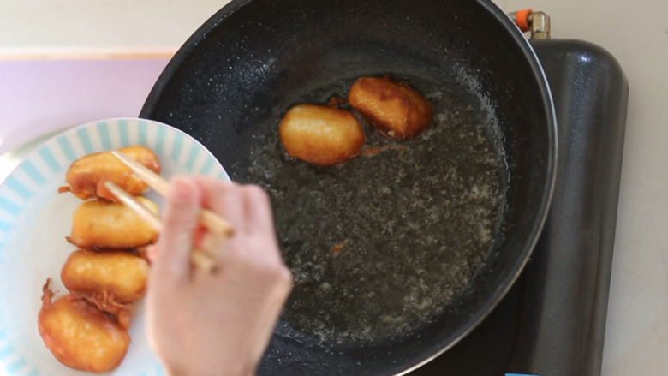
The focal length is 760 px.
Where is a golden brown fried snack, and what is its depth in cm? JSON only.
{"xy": [108, 171], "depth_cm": 62.4}
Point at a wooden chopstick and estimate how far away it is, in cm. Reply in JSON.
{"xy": [165, 190], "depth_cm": 47.6}
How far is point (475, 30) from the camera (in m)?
0.661
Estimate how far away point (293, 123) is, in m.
0.705
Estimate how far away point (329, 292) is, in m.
0.695
